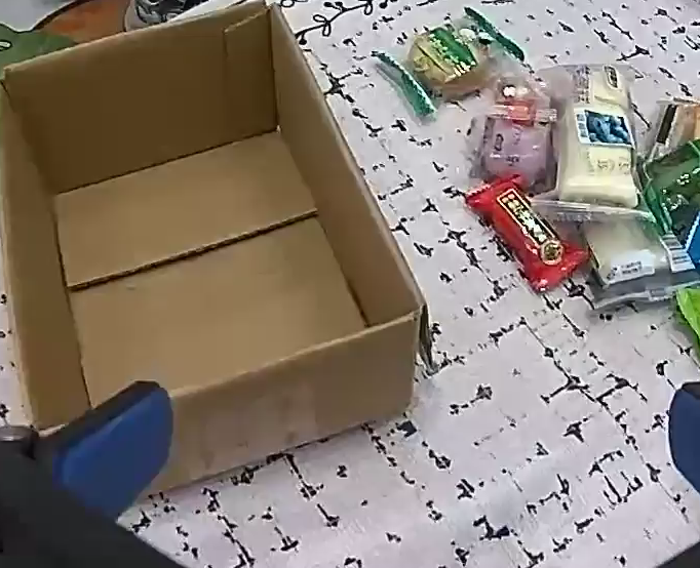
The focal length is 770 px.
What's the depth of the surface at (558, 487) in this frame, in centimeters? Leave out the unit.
33.1
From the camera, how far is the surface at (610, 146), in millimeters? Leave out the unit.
379
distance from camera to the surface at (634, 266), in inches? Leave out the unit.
14.7
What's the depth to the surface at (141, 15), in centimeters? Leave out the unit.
109.7
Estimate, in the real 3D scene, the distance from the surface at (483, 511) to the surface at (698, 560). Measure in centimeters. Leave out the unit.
27.1
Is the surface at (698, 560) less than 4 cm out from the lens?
no
